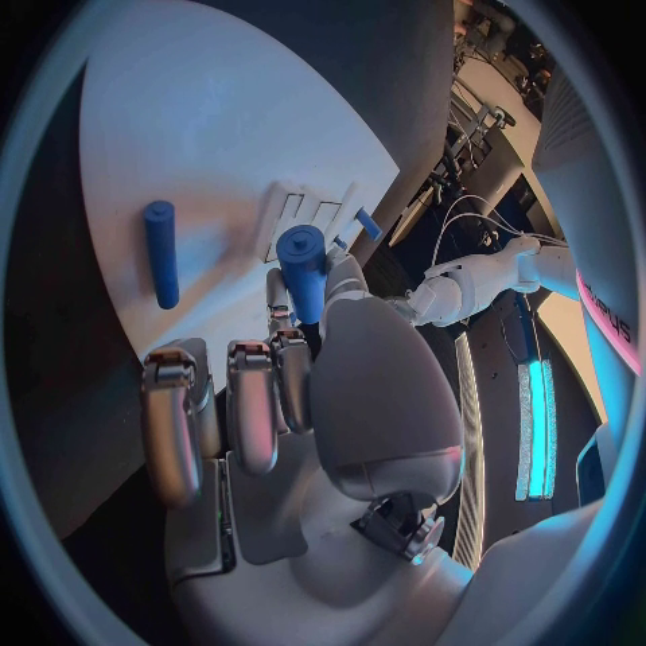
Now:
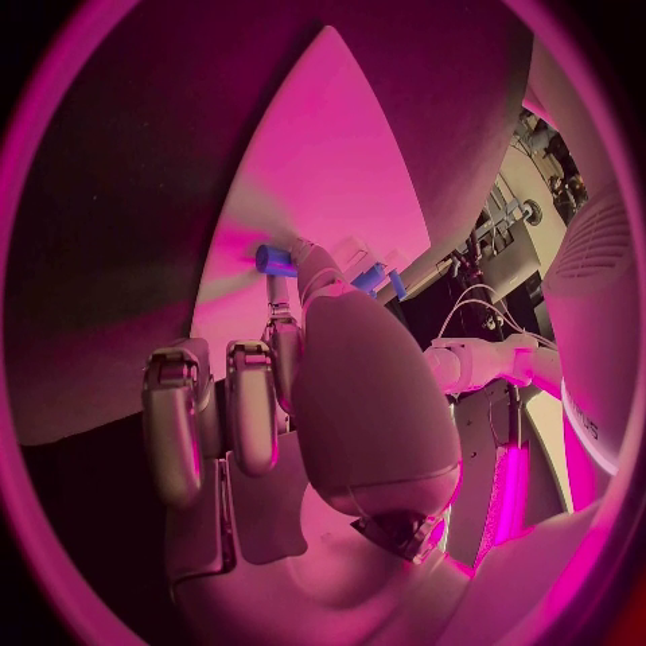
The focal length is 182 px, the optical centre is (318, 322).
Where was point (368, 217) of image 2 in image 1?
[286, 150]
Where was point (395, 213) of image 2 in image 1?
[326, 133]
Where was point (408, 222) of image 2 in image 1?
[353, 143]
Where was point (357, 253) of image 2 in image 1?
[287, 198]
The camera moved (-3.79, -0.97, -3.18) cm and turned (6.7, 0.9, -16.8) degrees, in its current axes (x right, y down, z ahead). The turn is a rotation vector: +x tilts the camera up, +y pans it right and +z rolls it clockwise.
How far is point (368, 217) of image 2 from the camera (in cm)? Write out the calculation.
In image 1: (286, 150)
Lens distortion: too large to triangulate
Estimated depth ≈ 13.7 cm
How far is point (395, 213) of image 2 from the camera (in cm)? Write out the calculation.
In image 1: (326, 133)
Lens distortion: too large to triangulate
Estimated depth ≈ 15.0 cm
